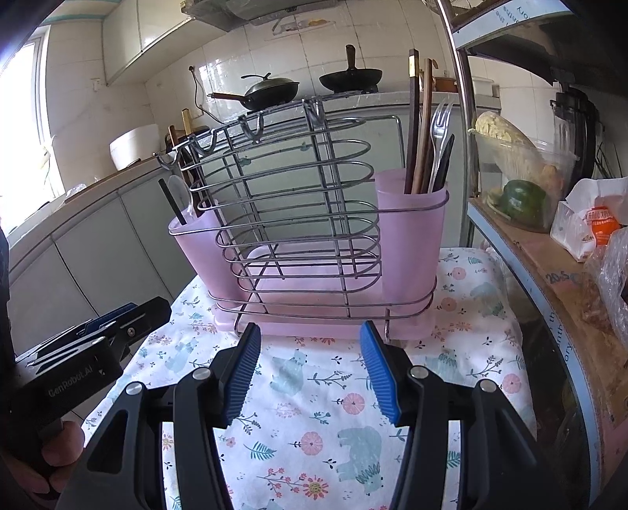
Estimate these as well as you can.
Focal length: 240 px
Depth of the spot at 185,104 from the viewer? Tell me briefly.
The depth of the spot at 185,104 is 1242 mm.

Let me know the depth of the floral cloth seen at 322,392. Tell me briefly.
The depth of the floral cloth seen at 322,392 is 213 mm.

